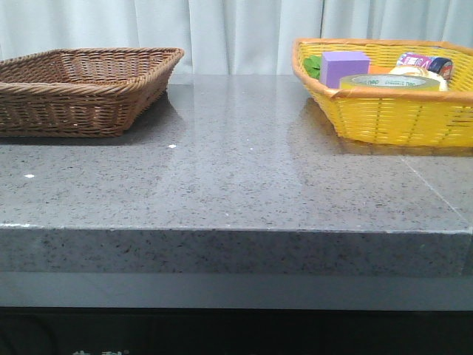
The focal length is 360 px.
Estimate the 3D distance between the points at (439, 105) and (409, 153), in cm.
6.5
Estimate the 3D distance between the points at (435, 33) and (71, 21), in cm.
82.7
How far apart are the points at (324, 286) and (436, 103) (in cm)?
19.6
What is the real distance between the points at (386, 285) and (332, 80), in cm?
34.0
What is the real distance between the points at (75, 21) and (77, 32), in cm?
2.5
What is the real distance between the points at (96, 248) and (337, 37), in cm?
72.4
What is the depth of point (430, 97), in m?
0.333
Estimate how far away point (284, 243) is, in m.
0.253
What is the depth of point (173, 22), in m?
0.794
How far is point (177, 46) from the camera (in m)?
0.814
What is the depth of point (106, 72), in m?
0.674
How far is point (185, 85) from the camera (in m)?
0.844
